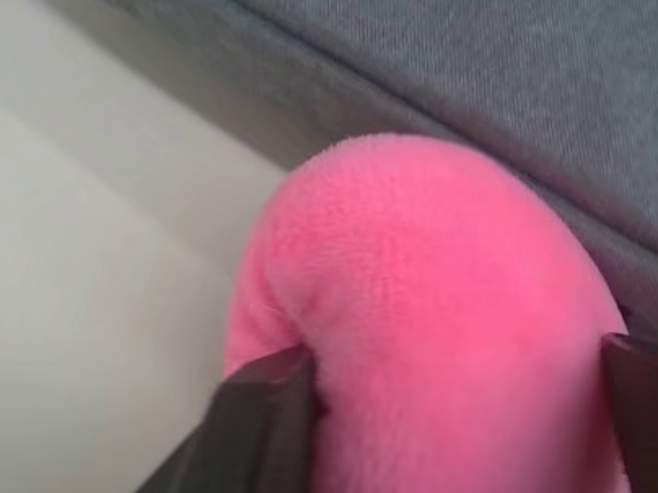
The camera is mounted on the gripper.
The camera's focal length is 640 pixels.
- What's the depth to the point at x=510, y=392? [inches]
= 3.1
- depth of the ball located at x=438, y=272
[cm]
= 8.1
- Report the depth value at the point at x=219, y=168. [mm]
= 152
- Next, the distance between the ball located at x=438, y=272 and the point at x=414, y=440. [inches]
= 0.8
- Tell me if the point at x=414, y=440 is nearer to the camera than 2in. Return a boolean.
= False
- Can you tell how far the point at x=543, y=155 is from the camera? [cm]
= 11.4
